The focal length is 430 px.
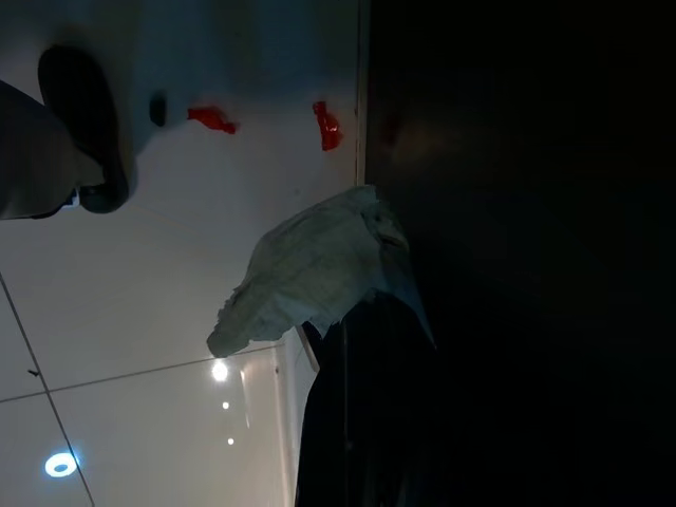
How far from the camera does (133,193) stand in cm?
58.8

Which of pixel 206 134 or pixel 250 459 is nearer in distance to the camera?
pixel 206 134

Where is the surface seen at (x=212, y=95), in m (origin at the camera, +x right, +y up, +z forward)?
(-0.166, 0.204, 0.568)

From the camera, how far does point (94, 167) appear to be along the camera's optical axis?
1.794ft

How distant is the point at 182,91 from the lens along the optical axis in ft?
1.822

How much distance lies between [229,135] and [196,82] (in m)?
0.077

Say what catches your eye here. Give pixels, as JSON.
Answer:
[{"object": "crumpled pale paper wad", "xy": [311, 270]}]

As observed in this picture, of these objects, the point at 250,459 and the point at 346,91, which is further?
the point at 250,459

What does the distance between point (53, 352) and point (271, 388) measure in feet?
1.214

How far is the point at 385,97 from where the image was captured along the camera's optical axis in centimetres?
55.1

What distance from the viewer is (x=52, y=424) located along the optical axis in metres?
0.731

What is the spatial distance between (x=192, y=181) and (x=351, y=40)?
0.966 feet

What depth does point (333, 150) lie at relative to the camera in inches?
25.19

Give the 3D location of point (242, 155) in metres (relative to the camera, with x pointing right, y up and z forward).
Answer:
(-0.134, 0.131, 0.601)

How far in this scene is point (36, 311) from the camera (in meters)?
0.634

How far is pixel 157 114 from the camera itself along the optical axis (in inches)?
22.01

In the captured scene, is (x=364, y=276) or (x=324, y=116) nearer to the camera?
(x=364, y=276)
